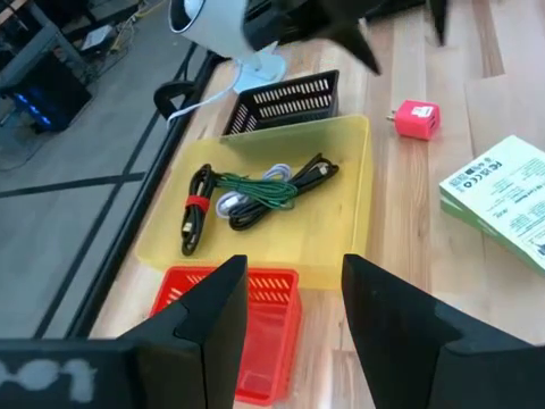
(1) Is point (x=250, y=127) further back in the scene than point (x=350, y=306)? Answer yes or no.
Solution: Yes.
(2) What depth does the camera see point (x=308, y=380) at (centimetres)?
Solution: 32.3
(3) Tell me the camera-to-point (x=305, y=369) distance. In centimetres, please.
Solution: 32.9
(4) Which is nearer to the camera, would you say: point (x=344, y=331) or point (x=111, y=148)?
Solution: point (x=344, y=331)
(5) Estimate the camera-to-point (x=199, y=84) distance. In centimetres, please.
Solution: 71.1
